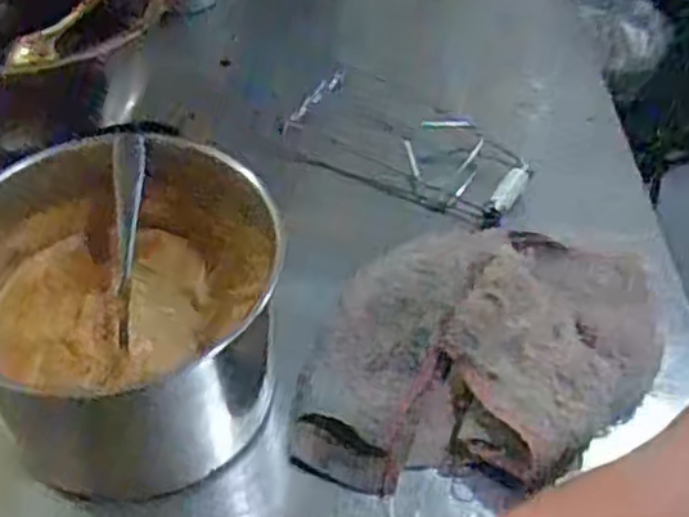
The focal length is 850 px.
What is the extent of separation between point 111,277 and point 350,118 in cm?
28.9

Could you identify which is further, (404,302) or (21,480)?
(404,302)

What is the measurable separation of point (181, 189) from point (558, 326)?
248 mm

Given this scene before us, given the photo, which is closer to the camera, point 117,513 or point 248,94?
point 117,513

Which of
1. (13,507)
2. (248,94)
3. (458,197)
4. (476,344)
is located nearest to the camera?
(13,507)

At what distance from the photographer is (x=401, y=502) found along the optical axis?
0.486m

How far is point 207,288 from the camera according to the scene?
1.788 ft

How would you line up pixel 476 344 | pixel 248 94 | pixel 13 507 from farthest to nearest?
pixel 248 94
pixel 476 344
pixel 13 507

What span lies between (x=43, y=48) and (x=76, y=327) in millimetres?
249

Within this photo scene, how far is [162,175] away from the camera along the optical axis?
1.749 feet

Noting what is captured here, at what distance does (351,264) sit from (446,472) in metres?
0.184

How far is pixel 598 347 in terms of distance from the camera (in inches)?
21.08

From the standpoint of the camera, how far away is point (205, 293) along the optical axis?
0.544 meters

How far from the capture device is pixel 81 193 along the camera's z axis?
1.743ft

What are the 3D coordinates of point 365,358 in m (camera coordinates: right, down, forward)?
(0.012, 0.061, 0.531)

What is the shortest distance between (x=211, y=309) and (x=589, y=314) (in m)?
0.238

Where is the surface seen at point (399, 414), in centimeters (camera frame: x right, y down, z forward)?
(3.1, 9.1, 50.5)

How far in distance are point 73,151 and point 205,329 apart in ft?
0.463

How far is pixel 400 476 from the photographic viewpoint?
0.493m

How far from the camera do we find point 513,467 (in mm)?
489

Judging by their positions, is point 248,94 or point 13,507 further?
point 248,94

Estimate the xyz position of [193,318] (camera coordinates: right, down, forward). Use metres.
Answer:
(-0.097, 0.039, 0.540)

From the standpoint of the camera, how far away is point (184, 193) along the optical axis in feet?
1.758
